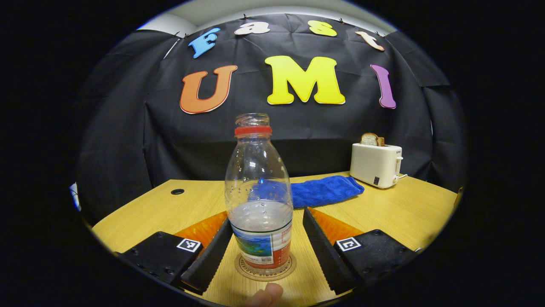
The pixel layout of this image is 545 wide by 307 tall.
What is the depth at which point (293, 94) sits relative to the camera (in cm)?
48.2

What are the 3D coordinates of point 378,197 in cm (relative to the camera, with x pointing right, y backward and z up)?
(31.4, -28.7, -14.2)

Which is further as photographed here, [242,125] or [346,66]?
[346,66]

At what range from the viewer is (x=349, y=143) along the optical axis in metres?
0.50

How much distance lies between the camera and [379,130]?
1.580 feet

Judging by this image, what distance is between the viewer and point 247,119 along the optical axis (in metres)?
0.11

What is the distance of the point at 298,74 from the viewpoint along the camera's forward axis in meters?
0.47

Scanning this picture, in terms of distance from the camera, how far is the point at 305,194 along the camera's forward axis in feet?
1.09

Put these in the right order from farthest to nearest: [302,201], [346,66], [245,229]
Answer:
1. [346,66]
2. [302,201]
3. [245,229]

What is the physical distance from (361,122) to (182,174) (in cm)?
86.8

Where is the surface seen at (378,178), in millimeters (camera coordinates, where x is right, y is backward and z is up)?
(351, -336, -86)

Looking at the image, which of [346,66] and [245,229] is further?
[346,66]

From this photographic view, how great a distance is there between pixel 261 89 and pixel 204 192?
48.8 cm

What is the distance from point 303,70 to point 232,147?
0.48 metres

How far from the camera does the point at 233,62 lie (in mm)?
481

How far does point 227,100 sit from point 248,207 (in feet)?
1.69

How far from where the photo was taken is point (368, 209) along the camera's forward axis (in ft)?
0.81
